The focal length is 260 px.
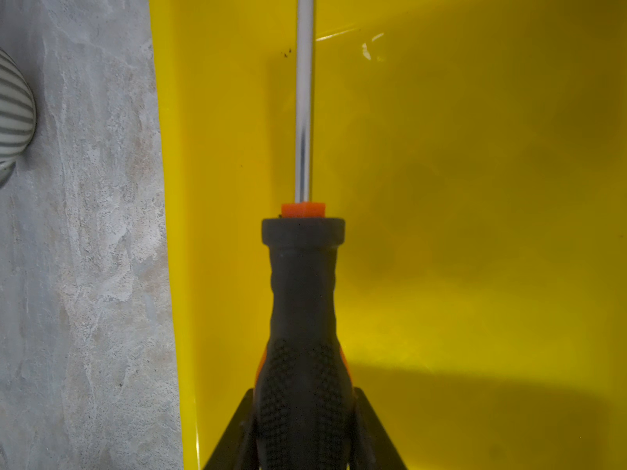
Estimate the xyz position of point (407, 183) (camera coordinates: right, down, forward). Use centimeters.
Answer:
(4.8, -2.5, 13.9)

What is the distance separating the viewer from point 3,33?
26.3cm

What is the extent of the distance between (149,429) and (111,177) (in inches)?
8.16

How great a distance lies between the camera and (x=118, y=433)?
0.764ft

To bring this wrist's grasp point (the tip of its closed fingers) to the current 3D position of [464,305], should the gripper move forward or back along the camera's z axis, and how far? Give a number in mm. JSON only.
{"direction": "forward", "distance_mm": 42}

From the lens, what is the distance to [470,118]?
5.11 inches

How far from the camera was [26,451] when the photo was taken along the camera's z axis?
0.290 metres

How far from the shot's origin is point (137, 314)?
218 millimetres

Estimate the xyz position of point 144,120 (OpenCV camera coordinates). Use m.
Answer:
(-0.133, -0.083, 0.207)

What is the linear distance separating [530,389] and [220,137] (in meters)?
0.186

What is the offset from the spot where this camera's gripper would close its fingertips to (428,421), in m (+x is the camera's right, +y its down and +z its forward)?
(0.068, 0.042, 0.052)

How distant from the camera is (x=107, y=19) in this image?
0.709 ft

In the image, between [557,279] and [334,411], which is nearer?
[334,411]

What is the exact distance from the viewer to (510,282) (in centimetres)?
12.6

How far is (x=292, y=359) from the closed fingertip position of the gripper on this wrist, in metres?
0.030

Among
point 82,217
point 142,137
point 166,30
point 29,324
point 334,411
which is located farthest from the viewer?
point 29,324

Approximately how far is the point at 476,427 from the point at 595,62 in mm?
164

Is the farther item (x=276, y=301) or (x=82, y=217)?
(x=82, y=217)

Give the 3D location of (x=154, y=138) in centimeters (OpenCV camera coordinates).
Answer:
(-12.3, -6.9, 20.4)

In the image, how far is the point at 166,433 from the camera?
213 millimetres

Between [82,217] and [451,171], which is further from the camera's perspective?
[82,217]

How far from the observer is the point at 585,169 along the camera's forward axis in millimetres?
116

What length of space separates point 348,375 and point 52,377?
35.8 cm

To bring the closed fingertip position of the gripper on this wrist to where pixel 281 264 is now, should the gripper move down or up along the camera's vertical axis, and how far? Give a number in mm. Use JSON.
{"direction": "up", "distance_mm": 47}

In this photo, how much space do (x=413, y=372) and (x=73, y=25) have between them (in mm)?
364

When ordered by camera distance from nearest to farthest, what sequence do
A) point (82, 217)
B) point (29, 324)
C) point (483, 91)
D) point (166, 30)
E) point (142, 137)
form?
point (166, 30), point (483, 91), point (142, 137), point (82, 217), point (29, 324)

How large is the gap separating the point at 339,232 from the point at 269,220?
0.022 m
